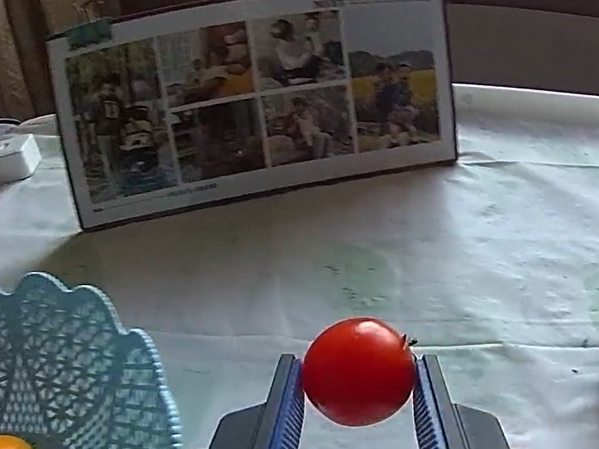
If the arm carries something sideways from the tomato near (357,372) to the white power strip, which direction does it move across the picture, left or right?
left

Which way would a fan aimed from the tomato near (357,372) at the white power strip push the air, left or right as seen by the camera?
left

Using a depth slice that isolates whichever of the white power strip and the tomato near (357,372) is nearer, would the slice exclude the tomato near (357,372)?
no

If a banner gradually covered the image from the bottom up, which of the tomato near (357,372) or the white power strip would be hidden first?
the tomato

